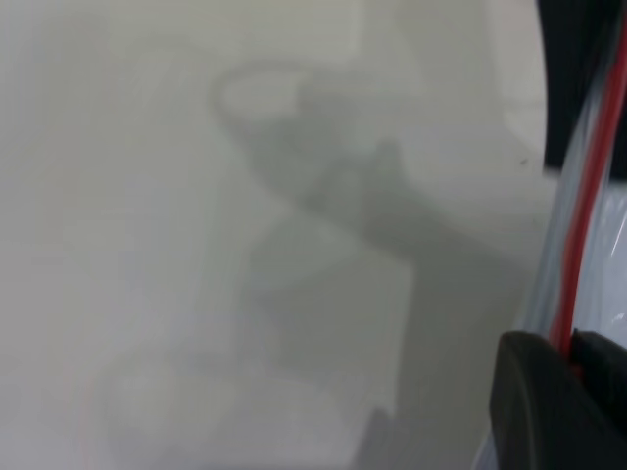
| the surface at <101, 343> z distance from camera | 224 mm |
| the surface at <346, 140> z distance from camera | 275 mm |
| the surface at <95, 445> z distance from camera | 209 mm |
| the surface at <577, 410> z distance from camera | 96 mm |
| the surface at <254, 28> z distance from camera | 299 mm |
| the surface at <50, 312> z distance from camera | 230 mm |
